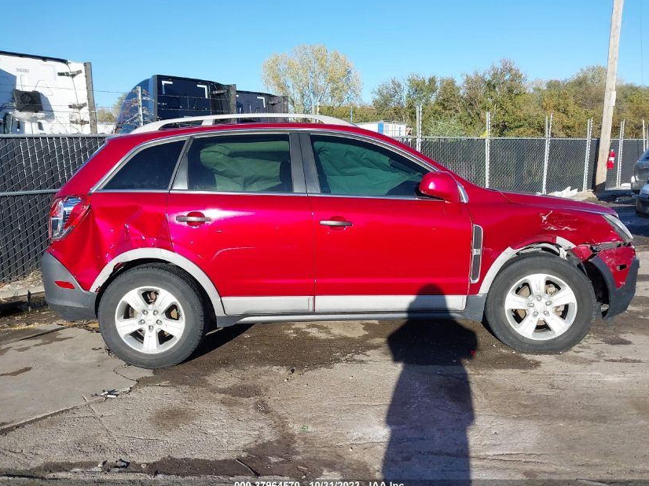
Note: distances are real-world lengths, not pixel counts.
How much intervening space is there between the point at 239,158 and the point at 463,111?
29.0 metres

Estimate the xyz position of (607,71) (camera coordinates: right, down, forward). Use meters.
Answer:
(8.90, -5.38, 17.99)

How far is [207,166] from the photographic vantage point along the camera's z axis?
4.56 metres

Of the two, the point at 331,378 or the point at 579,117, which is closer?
the point at 331,378

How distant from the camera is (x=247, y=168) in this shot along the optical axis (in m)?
4.61

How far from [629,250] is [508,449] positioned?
2.43 meters

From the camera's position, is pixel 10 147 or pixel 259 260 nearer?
pixel 259 260

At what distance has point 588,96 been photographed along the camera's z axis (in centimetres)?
4448

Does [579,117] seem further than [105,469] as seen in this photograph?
Yes

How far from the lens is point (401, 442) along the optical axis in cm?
336

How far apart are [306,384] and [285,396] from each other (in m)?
0.24

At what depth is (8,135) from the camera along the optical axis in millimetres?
6927

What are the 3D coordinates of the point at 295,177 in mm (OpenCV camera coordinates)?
(-227, -521, 4521)

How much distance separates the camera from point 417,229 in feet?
14.6

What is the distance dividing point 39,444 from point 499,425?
2.79 m

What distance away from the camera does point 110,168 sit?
4532 mm

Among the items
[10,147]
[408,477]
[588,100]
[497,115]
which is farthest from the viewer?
[588,100]

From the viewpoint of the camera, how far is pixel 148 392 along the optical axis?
4109mm

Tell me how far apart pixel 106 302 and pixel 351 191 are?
81.7 inches

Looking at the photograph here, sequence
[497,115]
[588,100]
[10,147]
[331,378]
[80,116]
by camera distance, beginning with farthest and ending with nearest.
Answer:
[588,100], [497,115], [80,116], [10,147], [331,378]

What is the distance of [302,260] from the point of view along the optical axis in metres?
4.43

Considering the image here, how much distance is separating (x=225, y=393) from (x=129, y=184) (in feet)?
5.89

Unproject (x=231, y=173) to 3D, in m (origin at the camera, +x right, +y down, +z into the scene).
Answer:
(-0.74, -0.55, 4.57)
